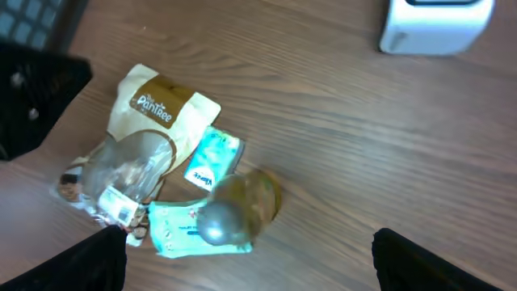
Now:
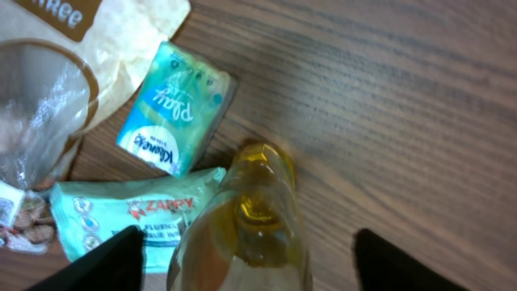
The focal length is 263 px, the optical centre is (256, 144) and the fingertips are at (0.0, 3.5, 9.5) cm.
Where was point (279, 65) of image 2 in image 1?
[267, 132]
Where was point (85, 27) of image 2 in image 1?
[172, 121]
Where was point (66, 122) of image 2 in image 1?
[160, 167]
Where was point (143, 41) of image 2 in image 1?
[198, 126]
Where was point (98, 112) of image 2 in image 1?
[175, 162]
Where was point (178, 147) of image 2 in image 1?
[214, 176]
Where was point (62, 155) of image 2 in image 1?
[156, 185]
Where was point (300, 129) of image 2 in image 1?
[281, 166]
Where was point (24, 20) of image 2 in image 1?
[146, 121]
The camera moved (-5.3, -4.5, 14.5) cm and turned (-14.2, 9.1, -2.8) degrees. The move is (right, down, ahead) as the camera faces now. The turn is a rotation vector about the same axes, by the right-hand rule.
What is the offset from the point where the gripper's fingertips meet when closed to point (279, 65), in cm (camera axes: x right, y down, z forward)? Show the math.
Match in image 1: (267, 132)
Lens distortion: small
With the camera's turn undone = (267, 132) rotated by (14.2, -9.1, 2.8) degrees = (227, 64)
Parallax in x = 227 - 279 = -52 px
Pixels from centre = 227 - 256 = -29 px
Depth = (focal length · move right - pixels from centre · move ahead) / parallax = (263 · (-5.3) - (-29) · 14.5) / (-52) = (-1393.9 - (-420.5)) / (-52) = -973.4 / (-52) = 18.7 cm
Right of the camera = (x - centre x) · depth / focal length = (279 - 256) · 18.7 / 263 = 1.6 cm
Down from the camera = (y - centre y) · depth / focal length = (65 - 144) · 18.7 / 263 = -5.6 cm
Offset = (right, down, depth) - fingertips = (1.6, -5.6, 18.7) - (0.0, 3.5, 9.5) = (1.6, -9.1, 9.2) cm
Is that point where the fingertips would close? no
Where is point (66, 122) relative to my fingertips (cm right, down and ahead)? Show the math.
Match in image 1: (160, 167)
Lens distortion: small
With the camera's turn undone = (160, 167) rotated by (14.2, -9.1, 2.8) degrees = (108, 94)
Parallax in x = 108 - 66 = 42 px
Pixels from centre = 108 - 256 = -148 px
Depth = (focal length · move right - pixels from centre · move ahead) / parallax = (263 · (-5.3) - (-148) · 14.5) / 42 = (-1393.9 - (-2146)) / 42 = 752.1 / 42 = 17.9 cm
Right of the camera = (x - centre x) · depth / focal length = (66 - 256) · 17.9 / 263 = -12.9 cm
Down from the camera = (y - centre y) · depth / focal length = (122 - 144) · 17.9 / 263 = -1.5 cm
Offset = (right, down, depth) - fingertips = (-12.9, -1.5, 17.9) - (0.0, 3.5, 9.5) = (-12.9, -5.0, 8.4) cm
Is that point where the fingertips would close? no
